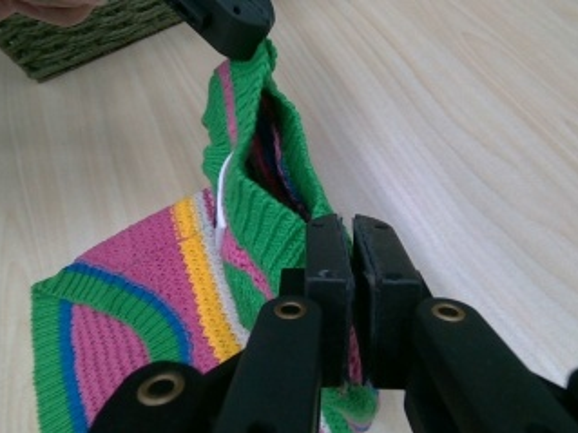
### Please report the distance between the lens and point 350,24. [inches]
Point 350,24 sits about 12.2 inches away.

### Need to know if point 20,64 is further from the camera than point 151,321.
Yes

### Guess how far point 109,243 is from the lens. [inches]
9.8 inches from the camera.

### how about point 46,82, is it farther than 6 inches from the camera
Yes

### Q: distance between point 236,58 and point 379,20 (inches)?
Around 8.0 inches.

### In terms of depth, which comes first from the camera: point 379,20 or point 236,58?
Pretty sure it's point 236,58.

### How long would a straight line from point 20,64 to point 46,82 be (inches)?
0.8 inches or so.

